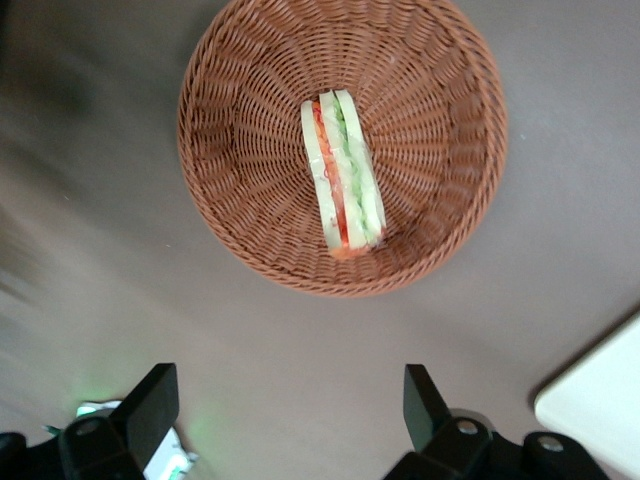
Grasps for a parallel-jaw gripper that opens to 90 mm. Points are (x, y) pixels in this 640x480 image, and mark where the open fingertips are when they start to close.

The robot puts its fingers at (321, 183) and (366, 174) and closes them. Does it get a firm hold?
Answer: No

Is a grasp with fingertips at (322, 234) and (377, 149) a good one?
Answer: No

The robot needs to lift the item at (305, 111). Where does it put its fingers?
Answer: [[309, 203], [383, 167]]

